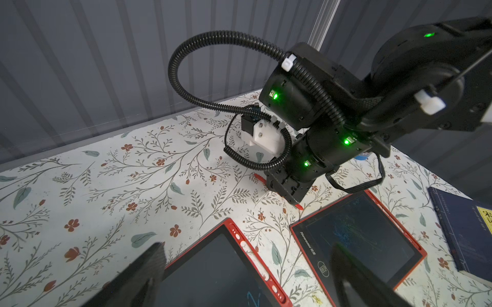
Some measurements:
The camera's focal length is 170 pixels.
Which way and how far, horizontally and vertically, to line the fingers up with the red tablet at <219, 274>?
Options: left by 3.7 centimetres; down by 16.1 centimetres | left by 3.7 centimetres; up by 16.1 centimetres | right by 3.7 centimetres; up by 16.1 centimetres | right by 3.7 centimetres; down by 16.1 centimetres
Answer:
left by 3.7 centimetres; down by 16.1 centimetres
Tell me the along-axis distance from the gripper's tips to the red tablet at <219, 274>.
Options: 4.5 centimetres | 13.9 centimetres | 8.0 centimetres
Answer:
8.0 centimetres
